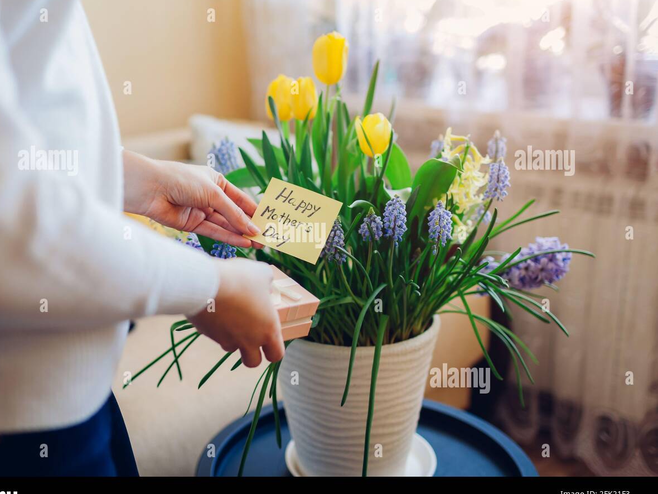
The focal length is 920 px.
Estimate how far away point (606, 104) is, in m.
1.50
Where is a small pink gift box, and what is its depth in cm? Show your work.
Location: (292, 305)
Edge pixels: (271, 265), (303, 337)
Apparent span = sqrt((303 - 271)^2 + (337 - 265)^2) = 79 px
True span: about 7.3 cm
Distance from the camera = focal length * true span / apparent span = 920 * 7.3 / 79 = 85.0 cm
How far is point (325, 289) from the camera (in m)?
0.94
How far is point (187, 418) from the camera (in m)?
1.37
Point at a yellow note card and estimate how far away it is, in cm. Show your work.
Location: (295, 219)
Edge pixels: (258, 205), (329, 233)
Apparent span = sqrt((329 - 258)^2 + (233 - 205)^2) = 76 px
True span: about 7.4 cm
Distance from the camera = focal length * true span / apparent span = 920 * 7.4 / 76 = 89.6 cm
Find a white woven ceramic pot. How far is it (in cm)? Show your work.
Location: (348, 422)
Edge pixels: (293, 437), (430, 362)
Apparent span = sqrt((430 - 293)^2 + (437 - 362)^2) = 156 px
True span: about 16.3 cm
Distance from the camera = focal length * true span / apparent span = 920 * 16.3 / 156 = 96.1 cm
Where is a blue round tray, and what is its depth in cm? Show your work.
Location: (436, 426)
Edge pixels: (207, 446), (517, 446)
Apparent span = 517 - 207 = 310 px
True span: about 37.1 cm
Distance from the camera = focal length * true span / apparent span = 920 * 37.1 / 310 = 110.1 cm
